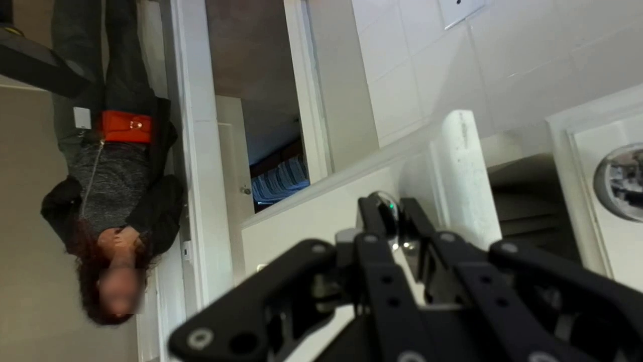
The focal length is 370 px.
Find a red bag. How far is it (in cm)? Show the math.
Pixel: (127, 126)
Edge pixels: (126, 142), (127, 113)
Size in pixels = sqrt((127 - 126)^2 + (142 - 113)^2) = 29 px
Real size ≈ 12.2 cm
Distance from the camera = focal length * real size / size in pixels = 370 * 12.2 / 29 = 155.7 cm
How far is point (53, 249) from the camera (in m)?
2.426
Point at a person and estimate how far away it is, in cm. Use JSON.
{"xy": [107, 183], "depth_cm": 149.2}
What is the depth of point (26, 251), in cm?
234.4
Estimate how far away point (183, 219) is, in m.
1.774
